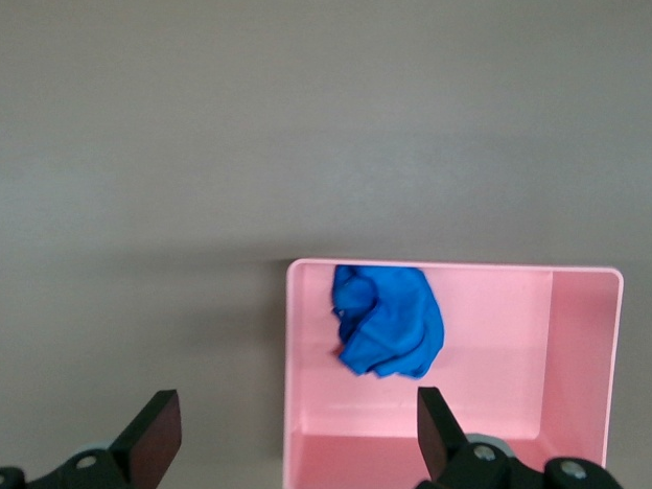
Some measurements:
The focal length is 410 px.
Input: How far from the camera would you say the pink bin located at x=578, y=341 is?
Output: Approx. 0.443 metres
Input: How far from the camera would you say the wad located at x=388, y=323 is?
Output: Approx. 0.445 metres
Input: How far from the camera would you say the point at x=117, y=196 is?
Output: Approx. 0.470 metres
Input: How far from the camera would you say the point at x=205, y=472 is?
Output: Approx. 0.506 metres
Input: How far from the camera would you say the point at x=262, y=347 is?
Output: Approx. 0.491 metres
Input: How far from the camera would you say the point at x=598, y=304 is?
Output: Approx. 0.415 metres
